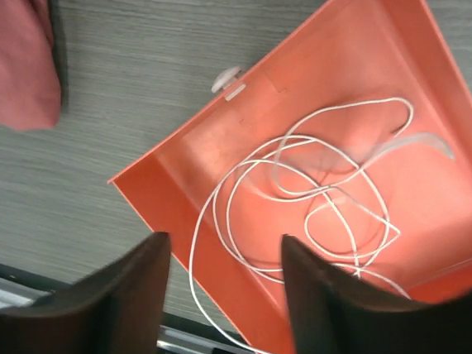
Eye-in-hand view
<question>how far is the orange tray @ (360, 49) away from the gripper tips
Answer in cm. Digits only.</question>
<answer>14.3</answer>
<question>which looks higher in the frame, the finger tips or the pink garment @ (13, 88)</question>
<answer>the pink garment @ (13, 88)</answer>
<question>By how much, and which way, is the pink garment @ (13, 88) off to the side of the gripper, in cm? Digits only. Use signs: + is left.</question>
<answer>14.5</answer>
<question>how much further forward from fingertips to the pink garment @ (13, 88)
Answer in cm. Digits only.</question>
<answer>11.8</answer>
